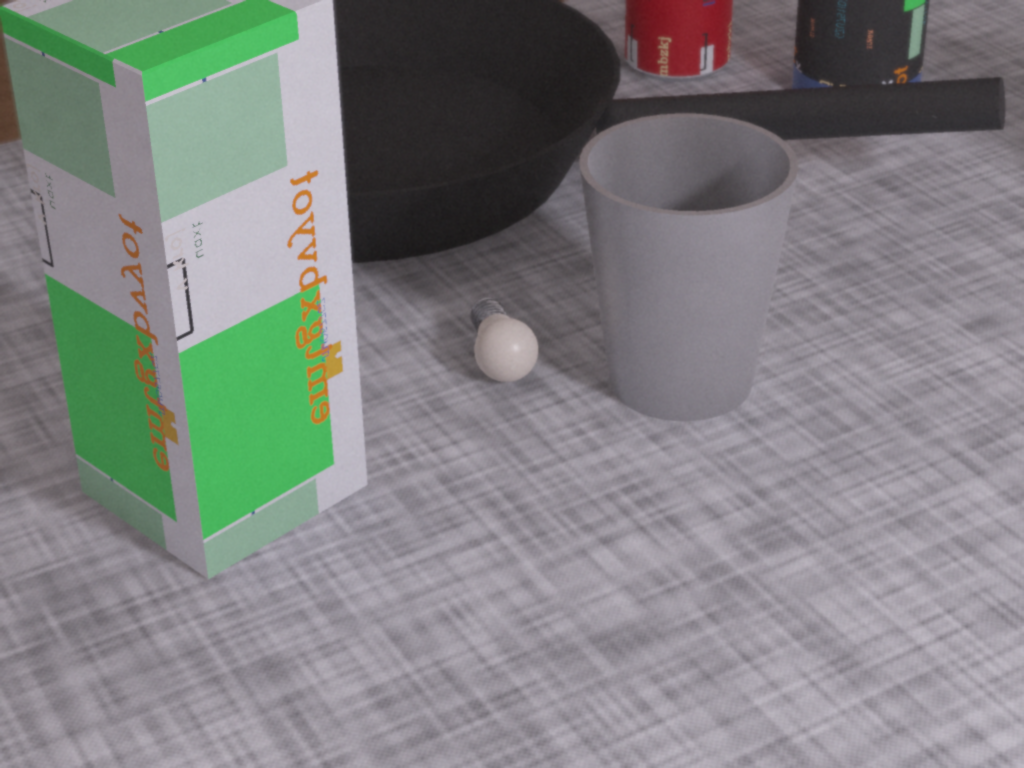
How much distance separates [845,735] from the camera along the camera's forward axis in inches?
23.88

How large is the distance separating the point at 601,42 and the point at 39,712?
44.3cm

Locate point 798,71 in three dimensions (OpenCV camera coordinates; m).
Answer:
(0.138, -0.151, 0.963)

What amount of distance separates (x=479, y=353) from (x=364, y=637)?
5.92 inches

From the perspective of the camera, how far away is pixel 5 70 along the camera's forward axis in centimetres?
315.4

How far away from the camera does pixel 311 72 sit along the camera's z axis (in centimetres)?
61.7

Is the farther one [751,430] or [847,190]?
[847,190]

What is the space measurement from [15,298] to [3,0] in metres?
2.713

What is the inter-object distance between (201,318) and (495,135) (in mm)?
338

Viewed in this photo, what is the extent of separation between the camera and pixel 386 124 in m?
0.946

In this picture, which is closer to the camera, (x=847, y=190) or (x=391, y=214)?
(x=391, y=214)

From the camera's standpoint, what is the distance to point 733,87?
98.3cm

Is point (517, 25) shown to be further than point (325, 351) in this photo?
Yes

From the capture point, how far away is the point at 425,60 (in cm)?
99.8

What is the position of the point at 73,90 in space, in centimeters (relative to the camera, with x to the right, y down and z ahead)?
(-13.2, -8.8, 60.0)

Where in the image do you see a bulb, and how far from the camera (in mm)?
(502, 342), 754 mm

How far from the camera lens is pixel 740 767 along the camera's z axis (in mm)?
596

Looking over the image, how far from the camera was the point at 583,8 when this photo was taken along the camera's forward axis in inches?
41.97
